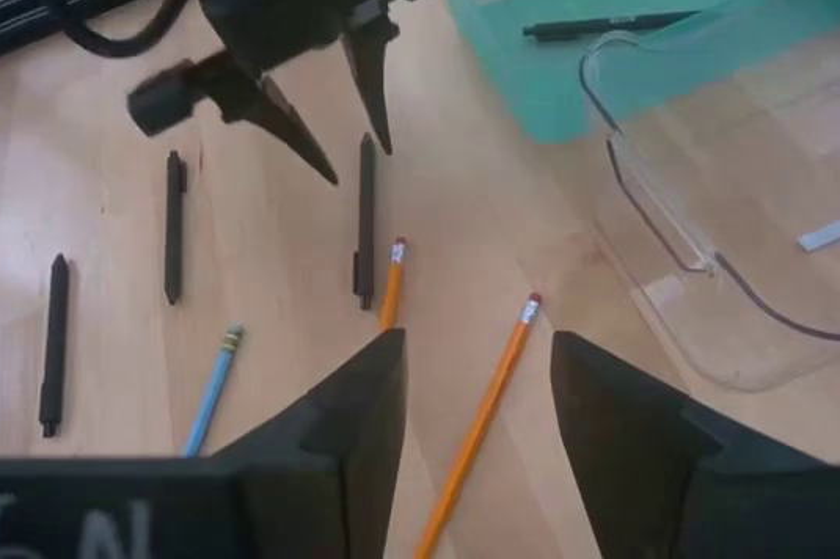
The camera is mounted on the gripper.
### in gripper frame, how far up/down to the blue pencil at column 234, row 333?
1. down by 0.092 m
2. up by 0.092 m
1

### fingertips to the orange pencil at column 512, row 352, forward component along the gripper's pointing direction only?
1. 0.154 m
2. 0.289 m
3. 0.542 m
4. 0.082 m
1

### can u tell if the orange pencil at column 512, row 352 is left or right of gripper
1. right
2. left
1

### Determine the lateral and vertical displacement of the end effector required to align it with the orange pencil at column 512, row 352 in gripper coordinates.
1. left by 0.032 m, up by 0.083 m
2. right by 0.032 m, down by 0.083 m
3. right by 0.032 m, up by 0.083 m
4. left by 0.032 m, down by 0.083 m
2

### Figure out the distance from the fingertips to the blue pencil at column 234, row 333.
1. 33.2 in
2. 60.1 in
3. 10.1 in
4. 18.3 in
3

